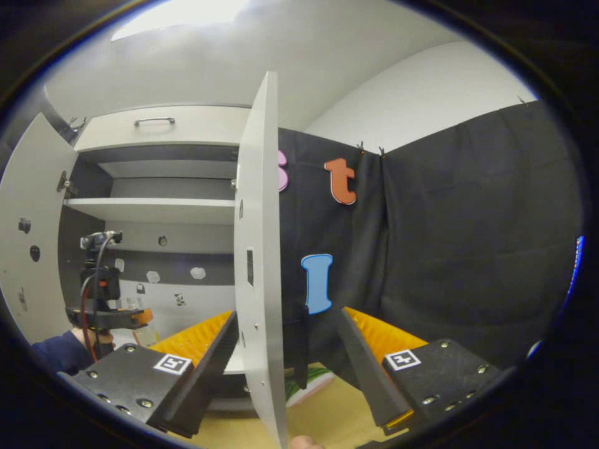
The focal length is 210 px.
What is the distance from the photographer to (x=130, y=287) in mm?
473

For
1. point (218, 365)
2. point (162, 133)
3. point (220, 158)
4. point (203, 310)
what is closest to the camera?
point (218, 365)

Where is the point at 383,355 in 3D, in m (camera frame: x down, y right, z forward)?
(0.076, 0.045, 0.076)

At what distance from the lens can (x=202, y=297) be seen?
59.6 centimetres

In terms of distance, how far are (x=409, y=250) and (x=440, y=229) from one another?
196 mm

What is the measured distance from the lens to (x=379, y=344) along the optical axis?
0.289 feet

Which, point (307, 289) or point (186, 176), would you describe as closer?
point (186, 176)

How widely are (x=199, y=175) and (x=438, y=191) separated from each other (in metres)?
0.96

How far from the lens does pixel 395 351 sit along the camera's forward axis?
0.08 meters

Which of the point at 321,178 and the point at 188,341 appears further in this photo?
the point at 321,178

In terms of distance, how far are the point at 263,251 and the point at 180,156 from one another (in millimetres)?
440

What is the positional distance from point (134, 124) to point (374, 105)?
54.65 inches

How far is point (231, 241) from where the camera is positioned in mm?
657

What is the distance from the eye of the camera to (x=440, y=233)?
0.72 metres

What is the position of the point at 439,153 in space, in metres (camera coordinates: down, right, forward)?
(-0.374, 0.657, 0.713)

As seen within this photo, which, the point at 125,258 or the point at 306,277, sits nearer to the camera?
the point at 125,258

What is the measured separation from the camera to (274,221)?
158mm

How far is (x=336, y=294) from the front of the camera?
2.900 feet

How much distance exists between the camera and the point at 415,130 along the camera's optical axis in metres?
0.86

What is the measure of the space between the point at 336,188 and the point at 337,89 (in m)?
1.10

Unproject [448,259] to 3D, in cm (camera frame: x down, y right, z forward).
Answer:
(15.9, 63.3, 66.7)

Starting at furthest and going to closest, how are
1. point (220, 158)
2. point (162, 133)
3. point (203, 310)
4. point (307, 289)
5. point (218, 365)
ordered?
point (307, 289) > point (203, 310) > point (220, 158) > point (162, 133) > point (218, 365)

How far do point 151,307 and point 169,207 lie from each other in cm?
46.2
